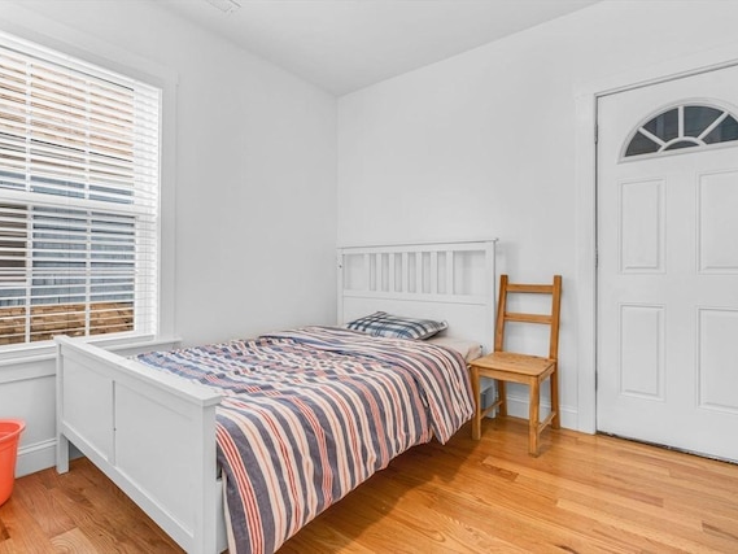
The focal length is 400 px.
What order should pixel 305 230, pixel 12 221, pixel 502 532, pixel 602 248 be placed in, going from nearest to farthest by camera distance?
pixel 502 532 → pixel 12 221 → pixel 602 248 → pixel 305 230

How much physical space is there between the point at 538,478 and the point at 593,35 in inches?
99.7

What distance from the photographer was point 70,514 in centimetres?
173

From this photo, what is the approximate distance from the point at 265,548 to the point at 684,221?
97.8 inches

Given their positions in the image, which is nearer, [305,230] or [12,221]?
[12,221]

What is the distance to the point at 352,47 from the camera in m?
2.89

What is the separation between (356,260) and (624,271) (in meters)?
2.06

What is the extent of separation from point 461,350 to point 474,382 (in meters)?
0.22

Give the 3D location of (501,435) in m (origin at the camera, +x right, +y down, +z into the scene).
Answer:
(0.81, 0.96, 2.41)

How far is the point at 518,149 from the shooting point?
2662mm

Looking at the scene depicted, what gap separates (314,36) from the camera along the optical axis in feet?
9.08

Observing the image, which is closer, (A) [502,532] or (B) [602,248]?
(A) [502,532]

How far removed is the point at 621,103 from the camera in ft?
7.58

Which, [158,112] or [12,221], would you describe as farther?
[158,112]

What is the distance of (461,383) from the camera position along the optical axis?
7.41 feet

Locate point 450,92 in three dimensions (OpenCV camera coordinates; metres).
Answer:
(0.62, -1.38, 2.99)

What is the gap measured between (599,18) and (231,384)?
287 centimetres

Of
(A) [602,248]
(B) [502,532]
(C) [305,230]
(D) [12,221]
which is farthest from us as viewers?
(C) [305,230]

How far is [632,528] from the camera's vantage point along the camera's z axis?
153 cm

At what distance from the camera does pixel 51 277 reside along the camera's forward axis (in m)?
2.12

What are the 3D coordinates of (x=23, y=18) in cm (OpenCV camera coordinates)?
(-164, -123, 199)

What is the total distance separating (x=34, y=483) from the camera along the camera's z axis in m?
1.99

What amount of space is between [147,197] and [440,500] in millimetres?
2321
